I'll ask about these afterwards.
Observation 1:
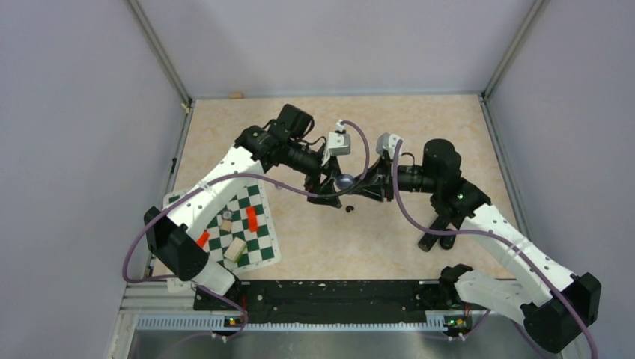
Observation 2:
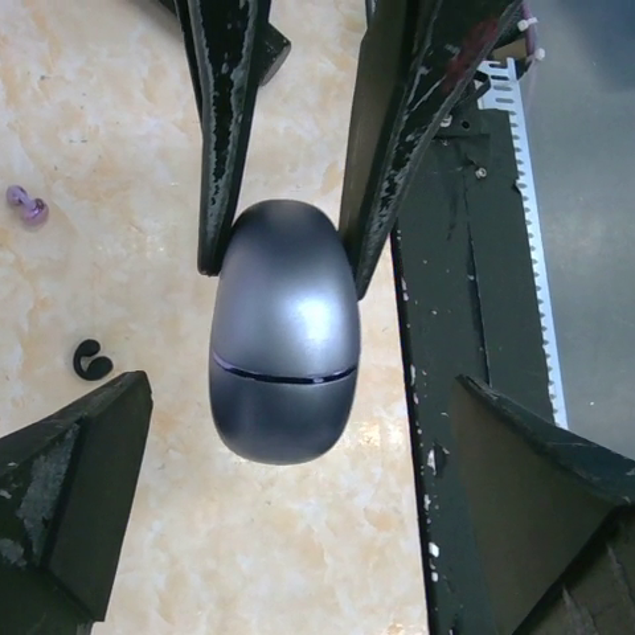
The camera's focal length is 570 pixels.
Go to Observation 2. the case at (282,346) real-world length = 51 millimeters
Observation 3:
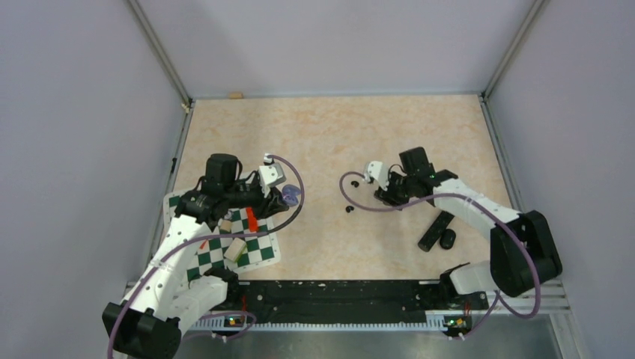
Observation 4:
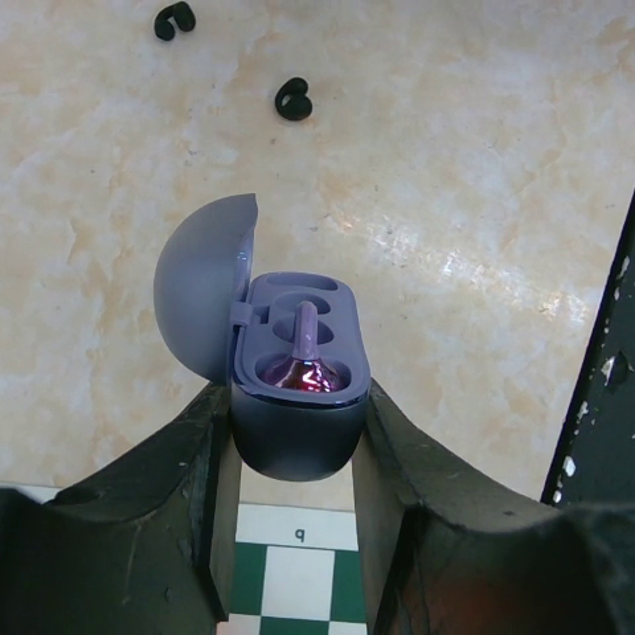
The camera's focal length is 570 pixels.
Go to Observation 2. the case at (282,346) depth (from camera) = 93 millimeters
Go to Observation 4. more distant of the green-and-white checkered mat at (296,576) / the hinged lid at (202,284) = the green-and-white checkered mat
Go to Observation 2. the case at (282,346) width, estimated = 26 millimeters
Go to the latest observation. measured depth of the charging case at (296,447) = 107 millimeters
